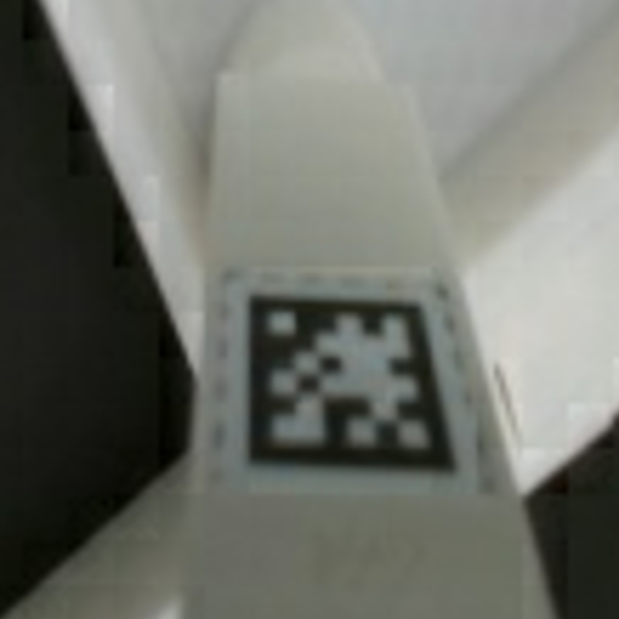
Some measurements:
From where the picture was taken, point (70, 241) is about 7.1in away.
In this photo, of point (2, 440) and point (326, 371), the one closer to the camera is point (326, 371).
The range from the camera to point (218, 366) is 3.7in.
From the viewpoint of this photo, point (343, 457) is 3.4in away.
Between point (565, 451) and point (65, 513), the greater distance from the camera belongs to point (65, 513).
